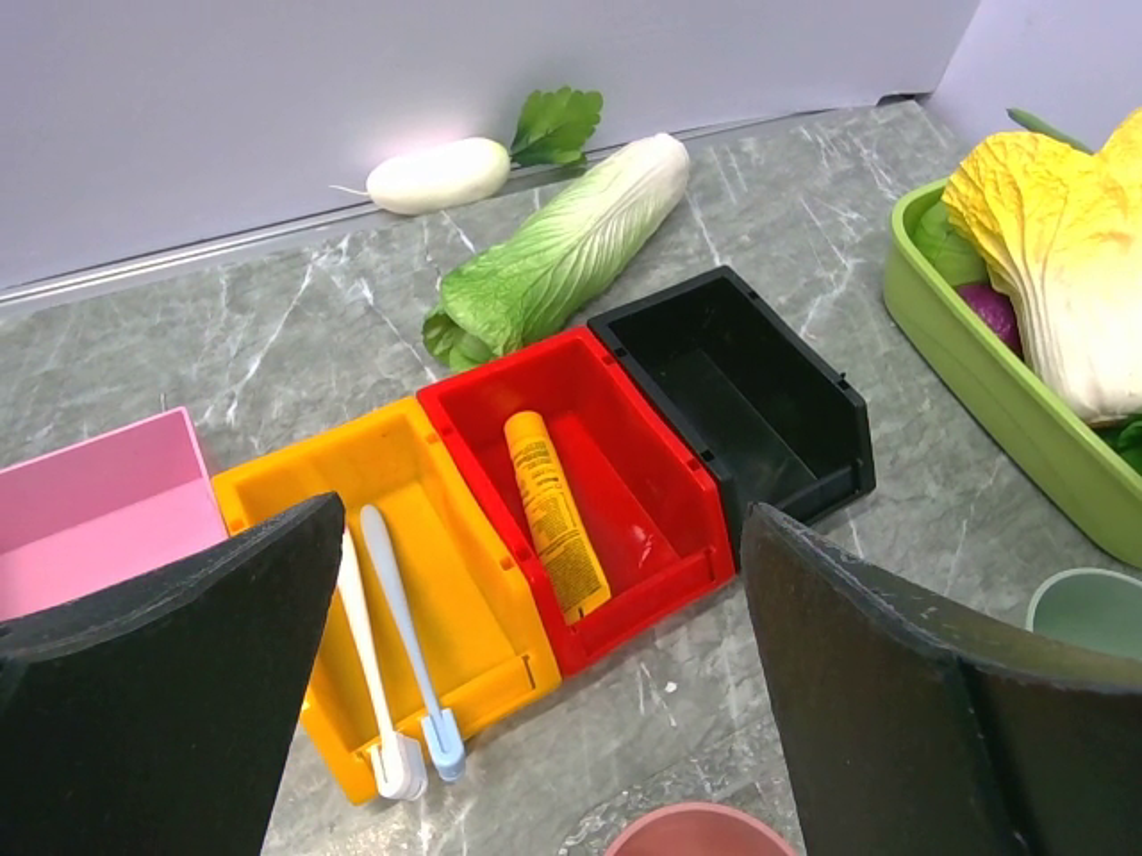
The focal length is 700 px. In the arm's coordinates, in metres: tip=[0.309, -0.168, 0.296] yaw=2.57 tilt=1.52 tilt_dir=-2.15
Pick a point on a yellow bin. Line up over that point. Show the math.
Yellow bin: pixel (477, 623)
Where the gripper would land: (517, 776)
Error right in the picture ≈ -0.028 m
Error up in the picture ≈ 0.080 m
Picture right, in the arm's axes = (cos(yaw), sin(yaw)) = (cos(2.57), sin(2.57)) = (-0.841, 0.541)
Picture up, in the arm's axes = (-sin(yaw), cos(yaw)) = (-0.541, -0.841)
Move = error right × picture right + error up × picture up = -0.028 × (-0.841, 0.541) + 0.080 × (-0.541, -0.841) = (-0.020, -0.082) m
New position = tip + move = (0.309, -0.168) + (-0.020, -0.082) = (0.289, -0.250) m
Distance to move = √((-0.020)² + (-0.082)²) = 0.084 m
Already lined up (within 0.02 m)? 0.084 ≥ 0.02, so no
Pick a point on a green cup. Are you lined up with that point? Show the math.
Green cup: pixel (1089, 607)
Where the gripper would land: (517, 776)
Error right in the picture ≈ 0.271 m
Error up in the picture ≈ 0.060 m
Picture right, in the arm's axes = (cos(yaw), sin(yaw)) = (cos(2.57), sin(2.57)) = (-0.841, 0.541)
Picture up, in the arm's axes = (-sin(yaw), cos(yaw)) = (-0.541, -0.841)
Move = error right × picture right + error up × picture up = 0.271 × (-0.841, 0.541) + 0.060 × (-0.541, -0.841) = (-0.260, 0.096) m
New position = tip + move = (0.309, -0.168) + (-0.260, 0.096) = (0.049, -0.072) m
Distance to move = √((-0.260)² + 0.096²) = 0.277 m
Lined up (within 0.02 m)? 0.277 ≥ 0.02, so no
